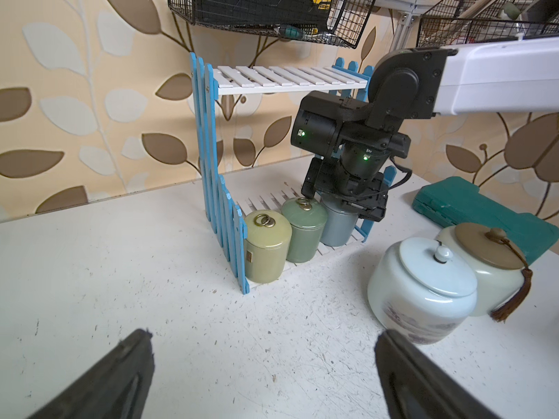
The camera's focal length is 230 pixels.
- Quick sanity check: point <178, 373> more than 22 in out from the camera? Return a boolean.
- False
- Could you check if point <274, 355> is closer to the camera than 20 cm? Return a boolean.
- False
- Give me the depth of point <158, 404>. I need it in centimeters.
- Somewhere near 26.6 cm.
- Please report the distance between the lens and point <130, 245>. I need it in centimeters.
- It's 42.9 cm away.
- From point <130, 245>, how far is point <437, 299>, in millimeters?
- 500 mm
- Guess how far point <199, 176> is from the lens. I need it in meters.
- It's 0.654 m away.
